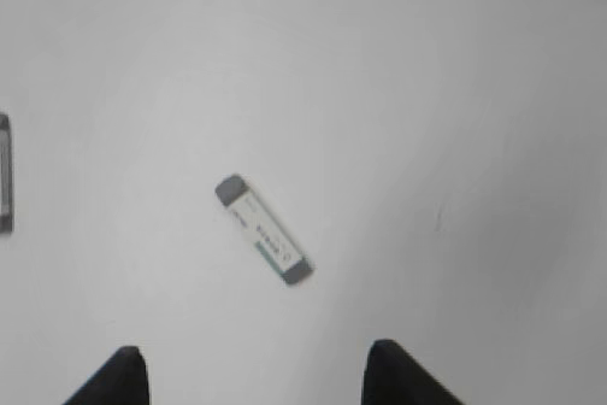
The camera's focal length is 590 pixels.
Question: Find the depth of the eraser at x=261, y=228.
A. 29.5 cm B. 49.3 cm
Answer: A.

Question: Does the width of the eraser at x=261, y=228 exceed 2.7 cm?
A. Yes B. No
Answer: B.

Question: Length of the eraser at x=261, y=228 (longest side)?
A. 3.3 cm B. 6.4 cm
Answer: B.

